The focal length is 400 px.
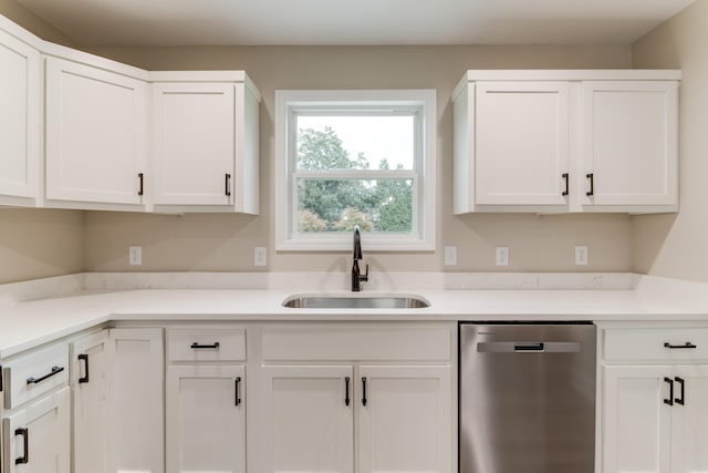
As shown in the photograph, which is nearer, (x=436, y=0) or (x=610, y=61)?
(x=436, y=0)

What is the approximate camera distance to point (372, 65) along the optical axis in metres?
2.52

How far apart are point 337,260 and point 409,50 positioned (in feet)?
4.61

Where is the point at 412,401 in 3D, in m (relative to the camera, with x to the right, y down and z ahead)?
(0.27, 0.76, 1.83)

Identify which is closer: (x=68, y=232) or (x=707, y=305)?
(x=707, y=305)

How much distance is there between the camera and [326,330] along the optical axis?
6.01 ft

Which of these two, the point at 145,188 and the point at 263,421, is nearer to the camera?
the point at 263,421

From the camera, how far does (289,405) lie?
1.84 metres

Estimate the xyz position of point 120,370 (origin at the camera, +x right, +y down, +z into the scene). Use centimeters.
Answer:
(-108, 62, 184)

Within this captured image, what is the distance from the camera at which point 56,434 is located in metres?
1.54

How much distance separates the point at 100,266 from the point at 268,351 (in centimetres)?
144

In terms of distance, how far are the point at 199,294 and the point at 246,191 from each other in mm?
674

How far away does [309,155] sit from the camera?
8.73ft

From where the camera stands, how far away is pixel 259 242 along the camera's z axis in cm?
254

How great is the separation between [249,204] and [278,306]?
663mm

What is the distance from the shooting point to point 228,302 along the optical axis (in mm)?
2051

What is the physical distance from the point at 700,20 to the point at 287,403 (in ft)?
9.26

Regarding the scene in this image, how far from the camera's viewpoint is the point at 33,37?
5.94 ft

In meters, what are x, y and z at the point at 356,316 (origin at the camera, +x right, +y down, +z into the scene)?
(0.01, 0.36, 1.82)

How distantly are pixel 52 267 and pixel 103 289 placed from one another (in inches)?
12.0

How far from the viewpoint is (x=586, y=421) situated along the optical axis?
181 centimetres
